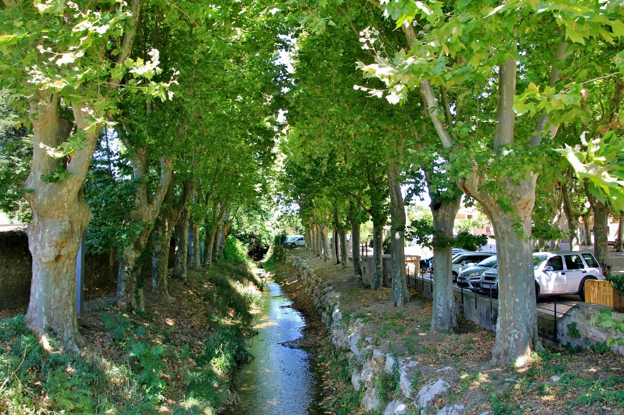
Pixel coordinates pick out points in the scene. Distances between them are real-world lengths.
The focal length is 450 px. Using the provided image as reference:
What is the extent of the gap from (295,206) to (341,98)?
709 inches

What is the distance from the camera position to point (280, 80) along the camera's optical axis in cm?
1323

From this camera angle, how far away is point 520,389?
6.75m

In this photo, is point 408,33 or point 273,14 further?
point 273,14

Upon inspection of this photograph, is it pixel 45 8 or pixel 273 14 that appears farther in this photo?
pixel 273 14

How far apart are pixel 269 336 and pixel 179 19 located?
12133 mm

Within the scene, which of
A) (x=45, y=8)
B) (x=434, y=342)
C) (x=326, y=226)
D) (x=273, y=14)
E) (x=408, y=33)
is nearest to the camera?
(x=45, y=8)

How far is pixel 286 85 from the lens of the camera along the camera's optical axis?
13070 millimetres

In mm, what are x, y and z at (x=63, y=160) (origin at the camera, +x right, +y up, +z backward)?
(-5122, 959, -9328)

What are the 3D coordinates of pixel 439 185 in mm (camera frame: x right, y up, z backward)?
(2354, 401, -8398)

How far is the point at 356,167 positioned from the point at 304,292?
12470 mm

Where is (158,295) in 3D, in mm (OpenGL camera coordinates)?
(-5387, -3095, -15938)

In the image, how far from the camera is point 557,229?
10070 mm

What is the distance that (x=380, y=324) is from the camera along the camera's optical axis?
12453mm

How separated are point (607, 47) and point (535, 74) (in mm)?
1360

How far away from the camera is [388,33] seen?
1178 cm

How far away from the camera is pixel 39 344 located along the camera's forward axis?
8102mm

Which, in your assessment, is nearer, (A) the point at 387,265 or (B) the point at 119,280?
(B) the point at 119,280

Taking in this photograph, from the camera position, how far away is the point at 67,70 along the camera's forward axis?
25.2 ft

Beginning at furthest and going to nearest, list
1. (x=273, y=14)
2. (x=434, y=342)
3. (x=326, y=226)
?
(x=326, y=226) → (x=273, y=14) → (x=434, y=342)

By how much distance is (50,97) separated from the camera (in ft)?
26.6

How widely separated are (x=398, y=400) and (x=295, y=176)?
12.5 metres

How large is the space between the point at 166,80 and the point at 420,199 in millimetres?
8315
